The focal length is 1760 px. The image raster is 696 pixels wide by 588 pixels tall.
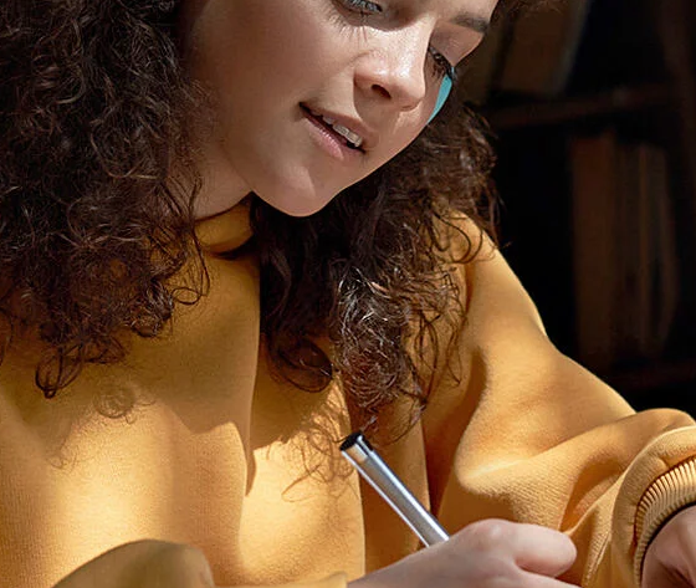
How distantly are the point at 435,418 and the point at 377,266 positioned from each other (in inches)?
6.3

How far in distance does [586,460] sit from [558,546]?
16.1 inches

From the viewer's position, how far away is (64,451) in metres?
1.30

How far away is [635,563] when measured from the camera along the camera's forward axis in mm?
1189

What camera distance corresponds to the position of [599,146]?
3012 millimetres

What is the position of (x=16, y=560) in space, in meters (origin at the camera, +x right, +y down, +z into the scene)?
(-0.24, 0.19, 1.28)

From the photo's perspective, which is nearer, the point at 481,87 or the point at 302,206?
the point at 302,206

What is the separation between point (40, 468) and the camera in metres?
1.29

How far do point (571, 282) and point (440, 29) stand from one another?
6.02ft

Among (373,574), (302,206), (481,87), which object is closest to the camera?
(373,574)

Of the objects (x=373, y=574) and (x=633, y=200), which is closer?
(x=373, y=574)

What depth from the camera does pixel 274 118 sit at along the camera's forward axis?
1.29 metres

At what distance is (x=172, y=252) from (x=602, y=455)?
372mm

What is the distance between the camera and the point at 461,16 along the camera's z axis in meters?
1.30

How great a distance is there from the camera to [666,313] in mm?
3038

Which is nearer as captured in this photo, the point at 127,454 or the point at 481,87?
the point at 127,454

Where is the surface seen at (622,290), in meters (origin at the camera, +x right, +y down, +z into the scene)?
(0.48, -0.01, 3.04)

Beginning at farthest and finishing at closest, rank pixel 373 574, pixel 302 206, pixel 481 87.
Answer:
pixel 481 87, pixel 302 206, pixel 373 574

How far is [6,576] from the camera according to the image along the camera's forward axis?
1.28m

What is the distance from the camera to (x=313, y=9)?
1264mm

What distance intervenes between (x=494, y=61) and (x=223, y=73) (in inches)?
67.8

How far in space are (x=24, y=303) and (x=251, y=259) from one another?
25 centimetres

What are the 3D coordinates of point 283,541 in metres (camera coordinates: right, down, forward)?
(-0.05, 0.20, 1.43)
